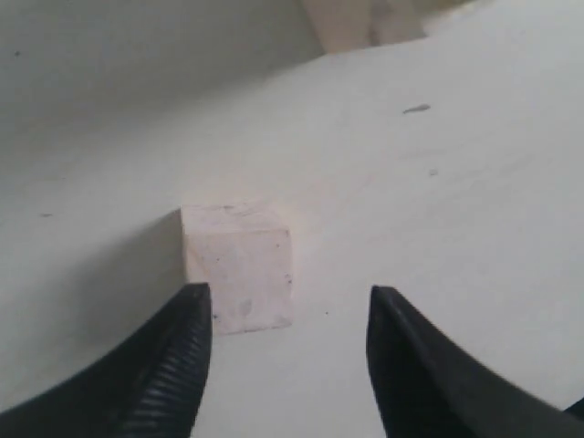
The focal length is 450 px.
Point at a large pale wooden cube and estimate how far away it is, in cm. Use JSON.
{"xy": [238, 246], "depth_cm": 16.0}
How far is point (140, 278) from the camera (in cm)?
19.2
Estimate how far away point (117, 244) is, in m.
0.187
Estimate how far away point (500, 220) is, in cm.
23.3
